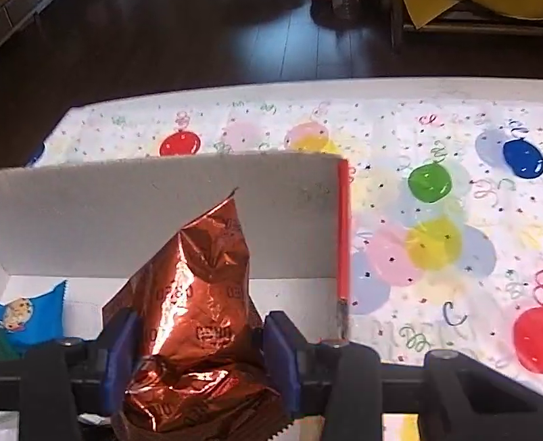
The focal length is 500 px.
farther object (the spot at (61, 387) | the spot at (414, 28)) ... the spot at (414, 28)
depth of the spot at (182, 25) ... 243 cm
camera depth of the spot at (303, 24) ... 224 cm
the spot at (262, 113) observed depth ... 49 cm
the spot at (224, 41) z distance from camera ... 222 cm
the spot at (326, 55) observed depth ... 202 cm
